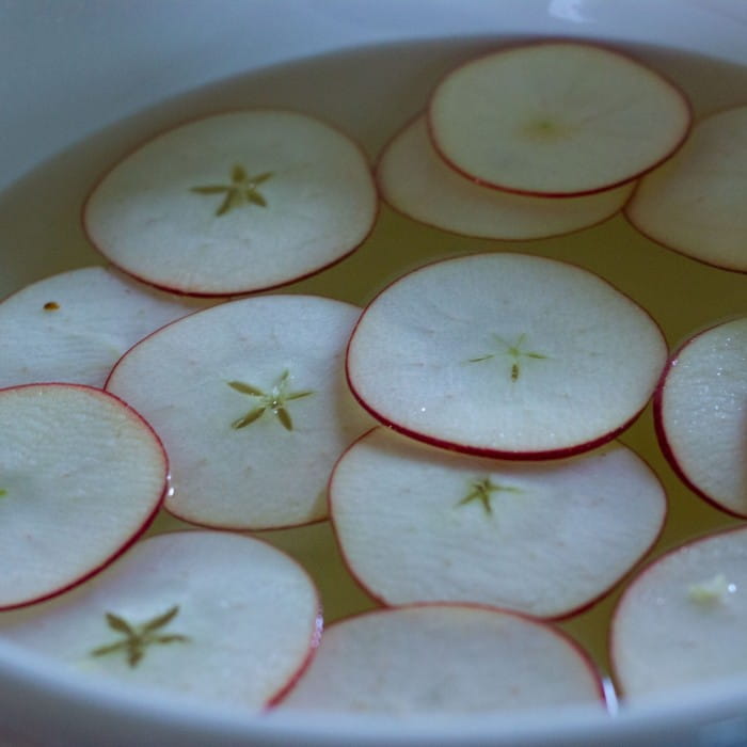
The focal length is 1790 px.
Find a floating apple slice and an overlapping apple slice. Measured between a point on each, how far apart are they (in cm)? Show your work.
Floating apple slice: pixel (490, 524), depth ≈ 38.5 cm
Overlapping apple slice: pixel (444, 663), depth ≈ 35.5 cm
Difference in the image plane ≈ 2.7 cm
Depth difference = 38.5 - 35.5 = 3.0 cm
Distance = sqrt(difference in the image plane^2 + depth difference^2) = sqrt(2.7^2 + 3.0^2) = 4.0 cm
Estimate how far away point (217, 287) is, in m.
0.455
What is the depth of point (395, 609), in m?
0.369
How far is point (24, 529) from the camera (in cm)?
39.1
